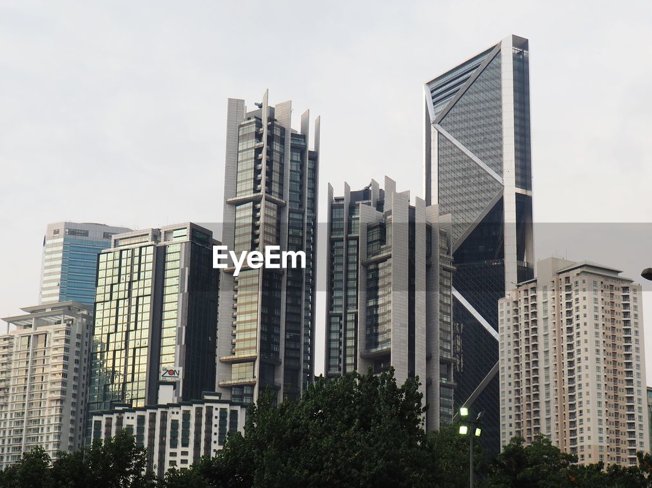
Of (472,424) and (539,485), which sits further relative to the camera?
(539,485)

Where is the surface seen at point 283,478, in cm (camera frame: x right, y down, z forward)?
(-170, 933, 4015)

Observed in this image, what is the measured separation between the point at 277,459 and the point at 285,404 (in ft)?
14.3

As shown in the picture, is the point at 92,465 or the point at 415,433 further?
the point at 415,433

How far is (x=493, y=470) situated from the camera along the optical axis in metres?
60.2

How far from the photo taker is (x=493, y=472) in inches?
2360

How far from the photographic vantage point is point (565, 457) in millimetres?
63320

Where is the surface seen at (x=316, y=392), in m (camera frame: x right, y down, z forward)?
(-0.44, 6.77, 46.01)

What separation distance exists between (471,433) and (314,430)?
7012 mm

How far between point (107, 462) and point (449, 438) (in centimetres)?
2740

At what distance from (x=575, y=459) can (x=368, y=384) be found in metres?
30.9

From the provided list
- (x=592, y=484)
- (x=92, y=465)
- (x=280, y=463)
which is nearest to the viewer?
(x=92, y=465)

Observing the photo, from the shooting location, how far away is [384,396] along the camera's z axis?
44.4 metres

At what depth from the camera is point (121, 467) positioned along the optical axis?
35.5 metres

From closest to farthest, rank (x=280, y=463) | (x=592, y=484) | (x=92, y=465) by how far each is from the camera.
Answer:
(x=92, y=465)
(x=280, y=463)
(x=592, y=484)

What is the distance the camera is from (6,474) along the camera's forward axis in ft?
141

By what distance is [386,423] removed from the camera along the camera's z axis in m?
42.4

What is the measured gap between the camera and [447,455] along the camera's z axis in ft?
172

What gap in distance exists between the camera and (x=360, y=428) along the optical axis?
43517 mm

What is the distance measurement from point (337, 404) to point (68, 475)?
46.0 ft

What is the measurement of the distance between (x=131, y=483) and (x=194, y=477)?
7.52 ft

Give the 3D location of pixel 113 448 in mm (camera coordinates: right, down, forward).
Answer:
(-7454, 7209, 35456)

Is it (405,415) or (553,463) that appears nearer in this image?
(405,415)
